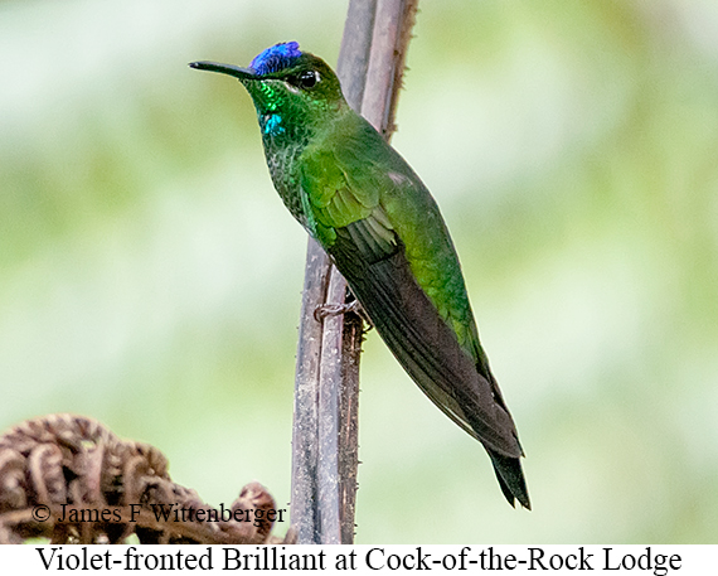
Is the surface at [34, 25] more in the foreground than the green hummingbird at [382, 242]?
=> No
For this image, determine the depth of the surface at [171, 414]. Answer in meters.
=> That's 0.334 meters.
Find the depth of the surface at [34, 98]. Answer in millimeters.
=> Roughly 343 millimeters.
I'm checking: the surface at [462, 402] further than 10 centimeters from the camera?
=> Yes
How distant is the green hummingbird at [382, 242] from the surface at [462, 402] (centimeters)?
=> Roughly 3.9 centimeters in a straight line.
